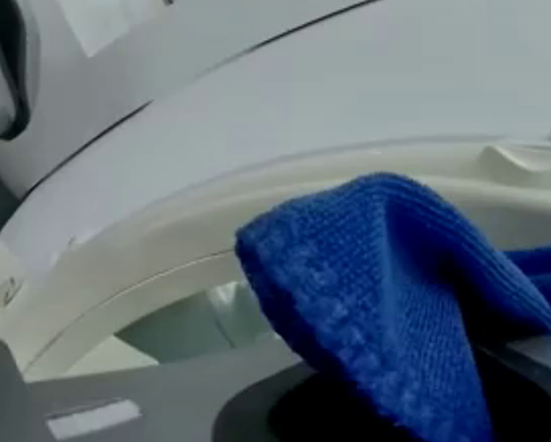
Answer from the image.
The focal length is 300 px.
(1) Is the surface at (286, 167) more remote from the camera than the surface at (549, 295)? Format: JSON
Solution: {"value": true}
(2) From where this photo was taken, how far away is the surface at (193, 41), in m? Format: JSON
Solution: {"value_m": 1.00}
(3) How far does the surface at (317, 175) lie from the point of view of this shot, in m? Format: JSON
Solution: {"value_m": 0.16}
